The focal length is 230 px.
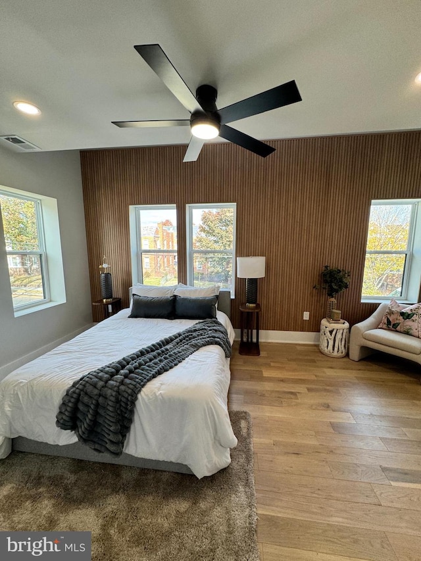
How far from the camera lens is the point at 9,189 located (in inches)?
106

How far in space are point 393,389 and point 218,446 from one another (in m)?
2.15

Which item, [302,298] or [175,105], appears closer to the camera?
[175,105]

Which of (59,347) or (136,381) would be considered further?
(59,347)

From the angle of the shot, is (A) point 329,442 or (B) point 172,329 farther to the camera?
(B) point 172,329

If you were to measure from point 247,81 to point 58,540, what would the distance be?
9.45ft

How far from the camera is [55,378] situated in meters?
1.54

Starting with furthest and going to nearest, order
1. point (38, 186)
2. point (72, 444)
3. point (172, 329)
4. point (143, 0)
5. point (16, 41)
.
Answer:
point (38, 186), point (172, 329), point (72, 444), point (16, 41), point (143, 0)

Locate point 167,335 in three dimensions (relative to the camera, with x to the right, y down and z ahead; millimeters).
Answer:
(-441, 565, 2318)

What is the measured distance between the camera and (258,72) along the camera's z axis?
1479mm

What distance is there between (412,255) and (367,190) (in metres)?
1.19

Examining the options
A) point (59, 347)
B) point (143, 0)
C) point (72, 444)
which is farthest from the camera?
point (59, 347)

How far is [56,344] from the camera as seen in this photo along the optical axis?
3273 millimetres

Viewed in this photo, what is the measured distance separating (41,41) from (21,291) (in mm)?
2724

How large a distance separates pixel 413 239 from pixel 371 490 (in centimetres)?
331

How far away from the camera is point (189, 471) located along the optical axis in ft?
4.83

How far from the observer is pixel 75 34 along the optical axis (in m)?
1.22

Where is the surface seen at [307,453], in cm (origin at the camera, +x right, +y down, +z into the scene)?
(71, 126, 166)

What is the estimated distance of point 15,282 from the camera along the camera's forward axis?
288 cm

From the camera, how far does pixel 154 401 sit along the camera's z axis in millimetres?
1394

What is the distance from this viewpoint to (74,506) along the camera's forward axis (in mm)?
1304

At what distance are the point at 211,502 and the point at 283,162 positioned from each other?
12.1 ft

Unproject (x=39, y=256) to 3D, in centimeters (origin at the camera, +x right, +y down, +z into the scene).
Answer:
(-246, -35, 326)
